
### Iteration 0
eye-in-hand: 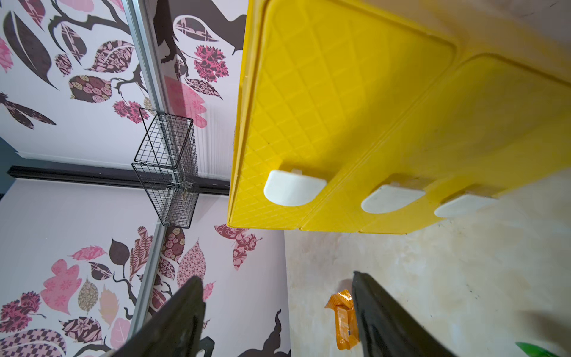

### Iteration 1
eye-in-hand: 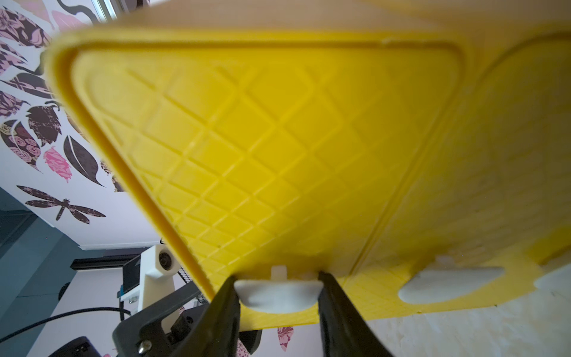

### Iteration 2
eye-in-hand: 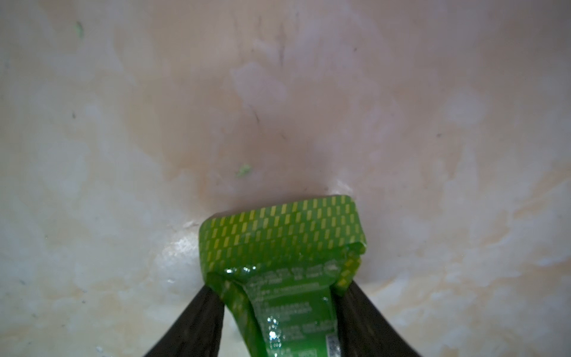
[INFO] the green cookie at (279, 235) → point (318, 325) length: 3.5 cm
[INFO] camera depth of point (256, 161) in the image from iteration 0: 11.5 cm
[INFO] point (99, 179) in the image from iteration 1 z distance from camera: 55.9 cm
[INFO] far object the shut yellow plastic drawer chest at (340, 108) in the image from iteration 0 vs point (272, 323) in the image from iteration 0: point (272, 323) in the image from iteration 0
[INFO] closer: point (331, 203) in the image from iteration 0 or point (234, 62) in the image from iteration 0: point (331, 203) in the image from iteration 0
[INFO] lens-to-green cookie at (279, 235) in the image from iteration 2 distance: 7.5 cm
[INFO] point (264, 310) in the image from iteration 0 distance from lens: 68.0 cm
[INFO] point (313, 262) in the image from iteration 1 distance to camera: 8.6 cm
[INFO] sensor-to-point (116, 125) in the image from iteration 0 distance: 59.8 cm
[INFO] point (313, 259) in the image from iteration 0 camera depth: 51.4 cm
